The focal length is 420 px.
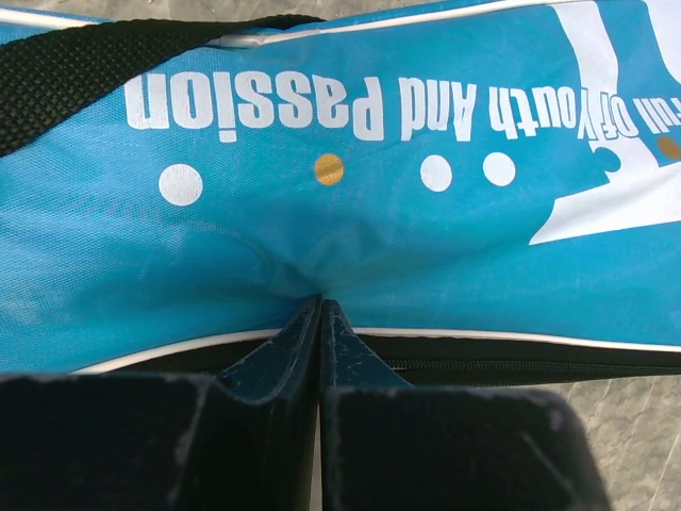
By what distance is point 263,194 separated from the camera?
12.3 cm

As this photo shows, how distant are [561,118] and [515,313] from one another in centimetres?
7.7

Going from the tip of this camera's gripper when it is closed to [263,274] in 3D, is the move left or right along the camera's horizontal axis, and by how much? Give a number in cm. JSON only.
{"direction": "left", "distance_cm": 1.8}

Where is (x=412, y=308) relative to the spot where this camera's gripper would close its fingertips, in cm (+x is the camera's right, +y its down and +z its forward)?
(3.3, 0.1, 0.6)

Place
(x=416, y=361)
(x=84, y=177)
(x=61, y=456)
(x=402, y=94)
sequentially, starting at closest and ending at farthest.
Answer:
(x=61, y=456)
(x=84, y=177)
(x=402, y=94)
(x=416, y=361)

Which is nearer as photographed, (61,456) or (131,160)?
(61,456)

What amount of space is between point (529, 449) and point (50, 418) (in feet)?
0.12

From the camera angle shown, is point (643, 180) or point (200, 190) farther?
point (643, 180)

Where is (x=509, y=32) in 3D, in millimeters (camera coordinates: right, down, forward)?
(62, -82, 150)

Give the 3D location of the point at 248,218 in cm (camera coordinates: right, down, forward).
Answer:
(-2.7, -1.2, 12.4)

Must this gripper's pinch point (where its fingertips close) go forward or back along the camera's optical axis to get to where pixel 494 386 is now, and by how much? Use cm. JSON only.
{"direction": "forward", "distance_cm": 2.7}

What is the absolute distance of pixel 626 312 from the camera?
0.18 meters

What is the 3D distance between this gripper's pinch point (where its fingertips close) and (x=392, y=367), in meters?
0.04

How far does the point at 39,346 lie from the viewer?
11.4cm

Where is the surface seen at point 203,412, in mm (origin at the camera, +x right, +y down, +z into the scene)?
(-11, 13, 34)

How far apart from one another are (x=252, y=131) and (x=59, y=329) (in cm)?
7.8

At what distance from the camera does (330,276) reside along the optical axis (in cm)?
13.8

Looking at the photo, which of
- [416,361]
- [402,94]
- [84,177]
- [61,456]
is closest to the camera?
[61,456]

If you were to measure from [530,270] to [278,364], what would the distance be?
118 mm

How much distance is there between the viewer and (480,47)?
145mm

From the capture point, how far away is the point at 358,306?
0.15 m

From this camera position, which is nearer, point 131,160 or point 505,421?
point 505,421

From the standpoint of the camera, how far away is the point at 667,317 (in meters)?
0.18

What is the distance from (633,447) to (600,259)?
0.13m

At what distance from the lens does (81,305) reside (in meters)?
0.12

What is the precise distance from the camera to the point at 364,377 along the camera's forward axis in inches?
3.16
